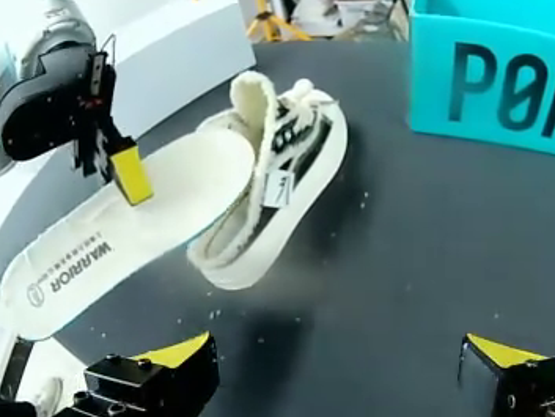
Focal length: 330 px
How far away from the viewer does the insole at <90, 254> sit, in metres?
The camera is 0.197 metres from the insole at <90, 254>.
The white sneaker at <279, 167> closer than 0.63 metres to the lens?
Yes
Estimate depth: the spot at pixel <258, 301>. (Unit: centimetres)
Its depth is about 29.1 centimetres.
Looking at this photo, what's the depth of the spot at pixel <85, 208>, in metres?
Roughly 0.217 metres.
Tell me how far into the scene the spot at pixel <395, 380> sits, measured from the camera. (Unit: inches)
Maybe 8.5 inches.
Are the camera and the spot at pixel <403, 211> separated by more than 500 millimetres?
No
